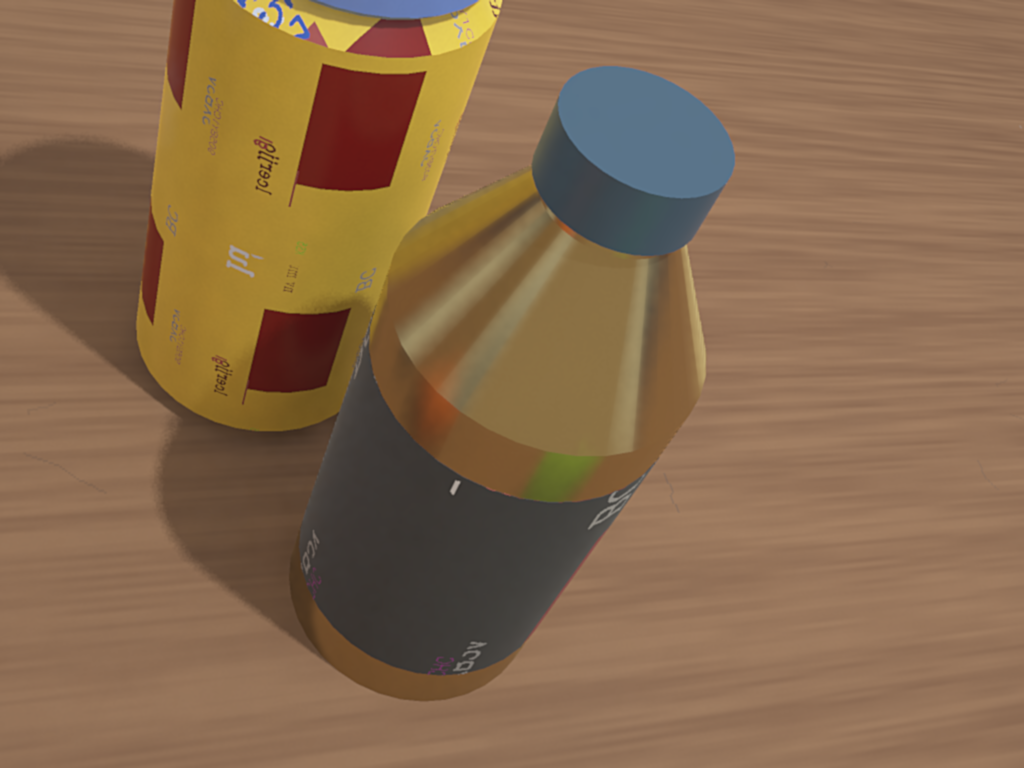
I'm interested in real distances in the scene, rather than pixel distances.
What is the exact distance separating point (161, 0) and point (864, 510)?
283mm

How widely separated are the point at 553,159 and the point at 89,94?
234mm

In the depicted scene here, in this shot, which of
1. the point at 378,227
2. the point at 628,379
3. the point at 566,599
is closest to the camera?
the point at 628,379

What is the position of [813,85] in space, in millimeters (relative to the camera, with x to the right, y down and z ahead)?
(125, -124, 503)

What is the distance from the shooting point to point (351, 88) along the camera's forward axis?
22.5cm

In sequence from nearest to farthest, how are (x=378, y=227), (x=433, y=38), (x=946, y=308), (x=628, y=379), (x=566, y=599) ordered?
(x=628, y=379) → (x=433, y=38) → (x=378, y=227) → (x=566, y=599) → (x=946, y=308)

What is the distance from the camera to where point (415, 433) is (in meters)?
0.216

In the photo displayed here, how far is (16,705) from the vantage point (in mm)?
256

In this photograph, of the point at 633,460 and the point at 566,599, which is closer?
the point at 633,460

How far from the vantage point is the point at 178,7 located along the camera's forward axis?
0.770ft

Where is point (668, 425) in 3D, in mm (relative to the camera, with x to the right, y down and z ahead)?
(28, 7, 215)

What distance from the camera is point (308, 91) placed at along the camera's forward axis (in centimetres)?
22.5

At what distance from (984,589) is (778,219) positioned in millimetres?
151

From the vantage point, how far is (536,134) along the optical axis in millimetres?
427

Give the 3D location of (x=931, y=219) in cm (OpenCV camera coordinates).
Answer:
(16.3, -6.4, 47.0)

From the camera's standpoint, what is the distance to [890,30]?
0.552 m

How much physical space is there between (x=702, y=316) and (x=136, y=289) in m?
0.177

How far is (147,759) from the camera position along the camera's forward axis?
0.845 ft

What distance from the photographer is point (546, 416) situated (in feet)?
0.665

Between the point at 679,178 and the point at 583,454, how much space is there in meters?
0.050

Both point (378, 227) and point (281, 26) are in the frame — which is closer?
point (281, 26)
